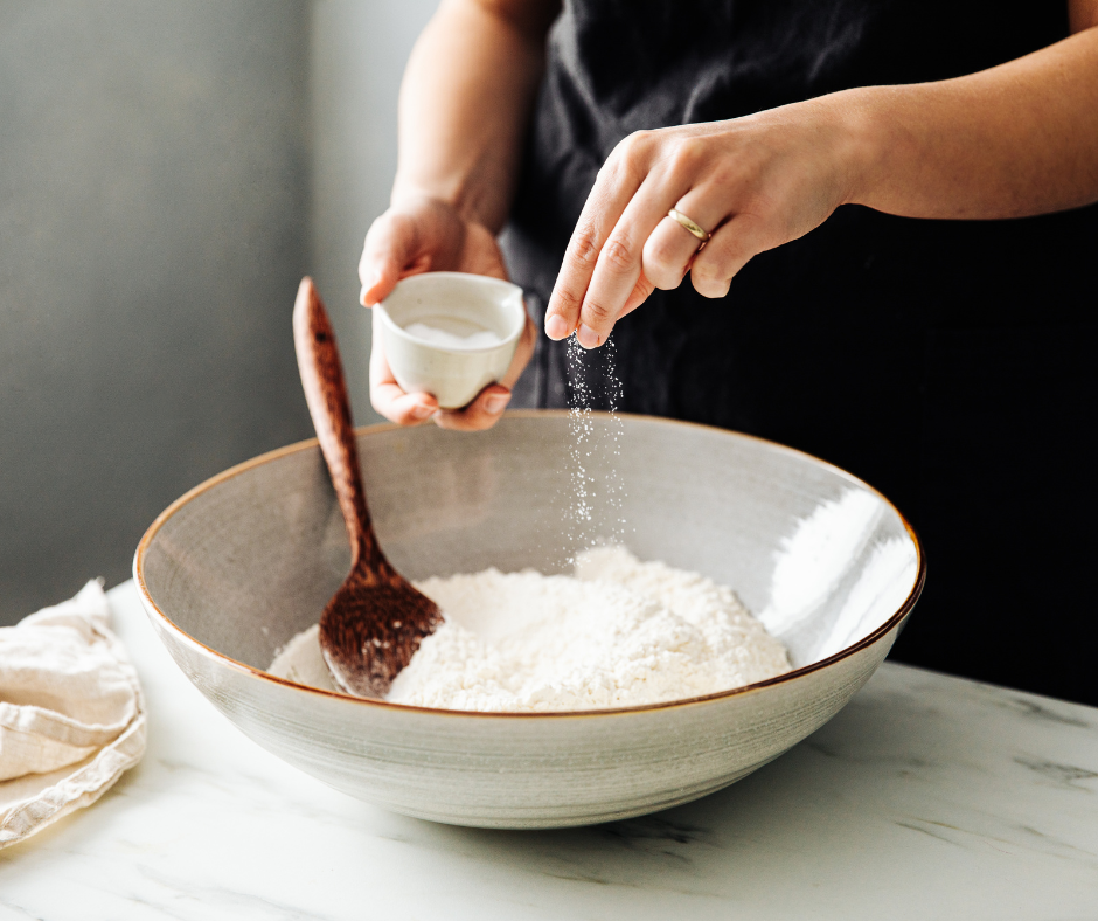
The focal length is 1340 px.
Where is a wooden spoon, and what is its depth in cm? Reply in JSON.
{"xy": [374, 583], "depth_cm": 61.5}
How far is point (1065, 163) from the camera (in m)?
0.568
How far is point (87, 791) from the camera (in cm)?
51.3
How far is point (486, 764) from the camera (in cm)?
43.7
